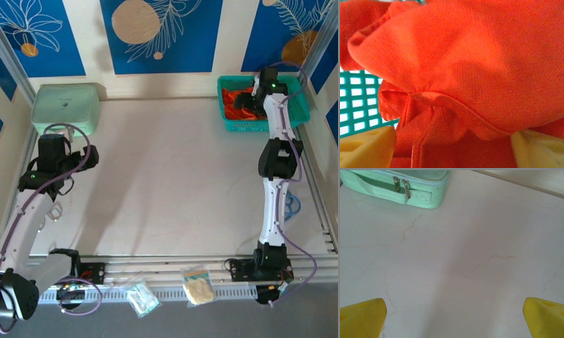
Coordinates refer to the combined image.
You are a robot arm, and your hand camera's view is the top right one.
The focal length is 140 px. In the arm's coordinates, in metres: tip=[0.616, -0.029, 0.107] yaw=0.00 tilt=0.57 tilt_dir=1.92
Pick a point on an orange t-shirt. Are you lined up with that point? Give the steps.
Orange t-shirt: pixel (473, 63)
Spot straight below the gripper: (453, 133)
Gap right in the image ≈ 0.015 m
Gap up in the image ≈ 0.043 m
Image right, in the arm's axes = (cos(yaw), sin(yaw)) = (cos(0.00), sin(0.00)) = (1.000, 0.000)
Image up, in the arm's axes = (-sin(yaw), cos(yaw)) = (0.000, 1.000)
Move = gap right × image right + gap up × image up = 0.015 × (1.000, 0.000) + 0.043 × (0.000, 1.000) = (0.015, 0.043) m
New position = tip + move = (0.616, -0.029) + (0.015, 0.043) = (0.631, 0.014) m
Length of the move = √(0.015² + 0.043²) = 0.046 m
Lined up (within 0.02 m)? 0.046 ≥ 0.02, so no
